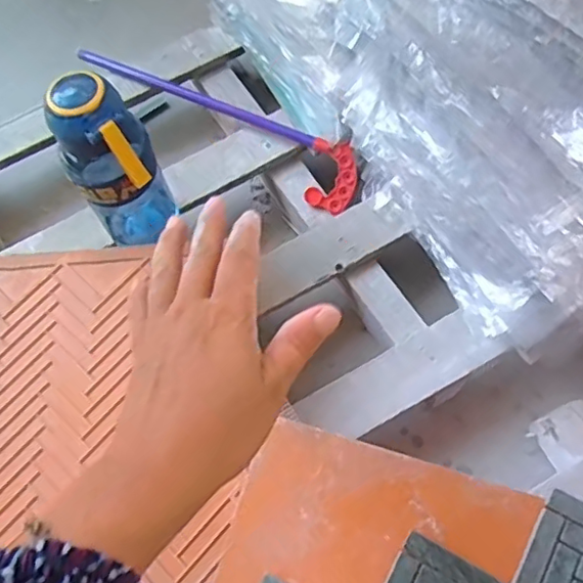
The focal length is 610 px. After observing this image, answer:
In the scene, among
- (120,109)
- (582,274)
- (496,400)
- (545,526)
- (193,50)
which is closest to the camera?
(545,526)

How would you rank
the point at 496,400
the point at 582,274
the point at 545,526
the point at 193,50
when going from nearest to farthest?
the point at 545,526 < the point at 582,274 < the point at 496,400 < the point at 193,50

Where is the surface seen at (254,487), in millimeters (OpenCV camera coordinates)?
(-24, 125, 392)

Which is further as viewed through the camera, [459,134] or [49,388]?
[49,388]

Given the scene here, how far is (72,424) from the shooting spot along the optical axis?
542 mm

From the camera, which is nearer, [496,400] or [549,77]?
[549,77]

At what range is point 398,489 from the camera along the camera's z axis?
387 millimetres

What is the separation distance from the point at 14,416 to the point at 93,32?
579 millimetres

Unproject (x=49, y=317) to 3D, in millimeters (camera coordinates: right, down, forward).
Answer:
(-228, 25, 580)

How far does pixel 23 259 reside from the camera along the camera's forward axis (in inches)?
23.95

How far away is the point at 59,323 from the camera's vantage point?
0.578 m

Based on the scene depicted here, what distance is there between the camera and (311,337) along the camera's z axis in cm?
28.3

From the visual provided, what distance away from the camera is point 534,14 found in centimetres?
36.6

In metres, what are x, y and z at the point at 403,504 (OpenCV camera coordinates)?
(0.070, 0.133, 0.384)

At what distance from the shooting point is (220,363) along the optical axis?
0.260 meters

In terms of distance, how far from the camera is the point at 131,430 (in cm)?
24.6

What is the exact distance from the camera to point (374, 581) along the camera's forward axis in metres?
0.370

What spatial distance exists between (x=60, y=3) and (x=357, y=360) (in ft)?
2.241

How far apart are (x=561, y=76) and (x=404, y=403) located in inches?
14.07

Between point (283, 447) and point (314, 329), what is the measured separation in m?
0.143

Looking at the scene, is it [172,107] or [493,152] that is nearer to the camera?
[493,152]

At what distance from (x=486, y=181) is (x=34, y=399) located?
1.421 ft

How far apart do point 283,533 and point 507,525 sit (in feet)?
0.447
